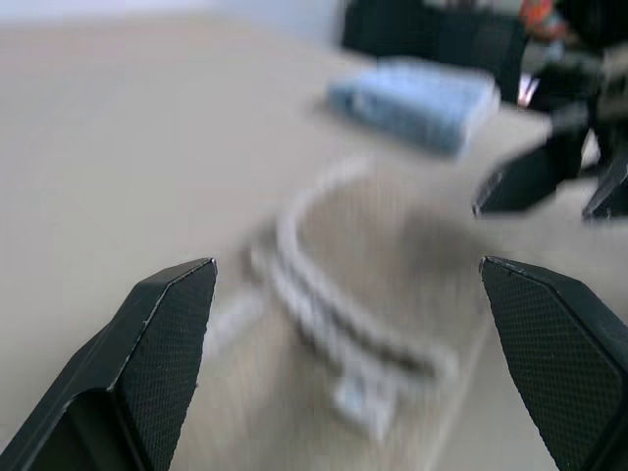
Is the spot at 232,325 less than 300 millimetres away from where the picture was taken?
Yes.

Between the spot at 305,413 and the spot at 269,440, what's the distance? Give it in millimetres. A rough figure will do. Write numbers in words.
Seventeen millimetres.

Along the viewing direction, how far away is the spot at 269,440? Give it in millimetres. A rough figure will do. Write numbers in words.
One hundred thirty-nine millimetres.

Determine whether the spot at 305,413 is positioned at a distance of less than 300 millimetres from the camera.
Yes.

Range to the spot at 390,250? Give it in millimetres. A rough figure will do. Write numbers in words.
Two hundred forty-one millimetres.

farther from camera: the spot at 327,353 than the spot at 376,282?
No.

